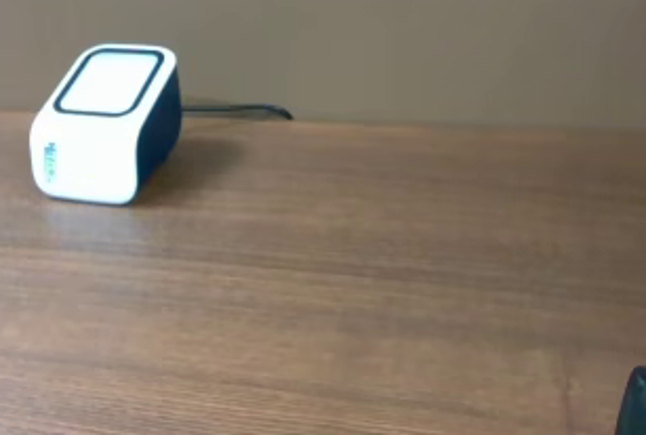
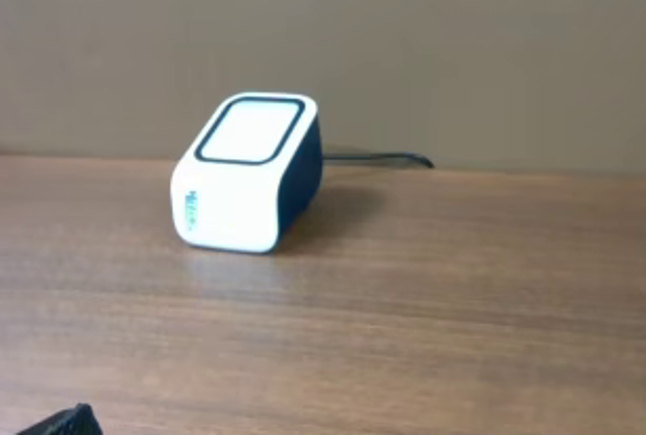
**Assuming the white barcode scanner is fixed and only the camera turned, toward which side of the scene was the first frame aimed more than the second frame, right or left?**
right

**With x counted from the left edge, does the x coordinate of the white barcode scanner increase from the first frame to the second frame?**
yes

